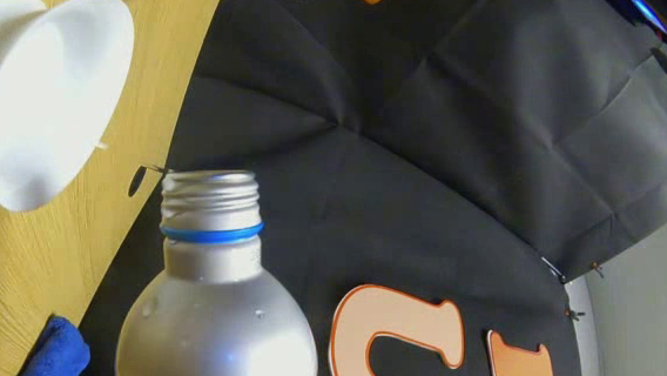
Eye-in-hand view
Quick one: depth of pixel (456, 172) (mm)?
Roughly 958 mm.

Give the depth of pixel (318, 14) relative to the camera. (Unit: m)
0.689 m.

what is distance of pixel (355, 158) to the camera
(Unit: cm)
It's about 87.5 cm away.

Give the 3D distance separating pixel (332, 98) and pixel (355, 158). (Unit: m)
Around 0.163 m.

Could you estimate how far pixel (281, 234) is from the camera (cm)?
67.4 cm from the camera.

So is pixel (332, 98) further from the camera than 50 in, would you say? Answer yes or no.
no

